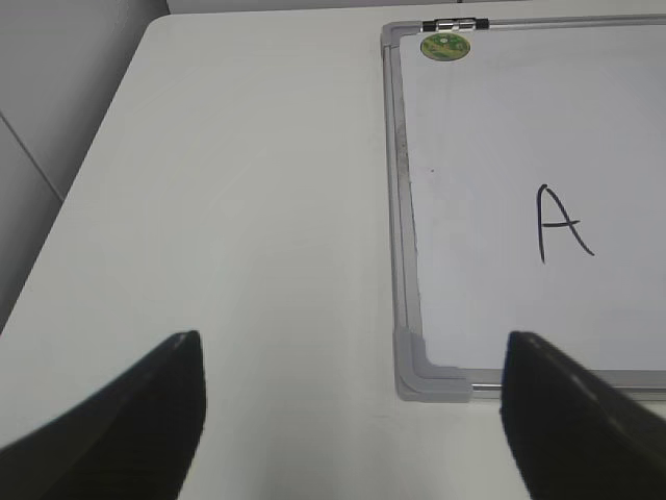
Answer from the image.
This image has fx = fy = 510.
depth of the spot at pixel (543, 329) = 36.2 cm
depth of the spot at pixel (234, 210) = 45.7 cm
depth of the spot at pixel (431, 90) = 53.7 cm
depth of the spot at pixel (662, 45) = 56.0 cm
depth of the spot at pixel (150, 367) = 9.9 cm
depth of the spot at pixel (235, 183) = 47.9 cm
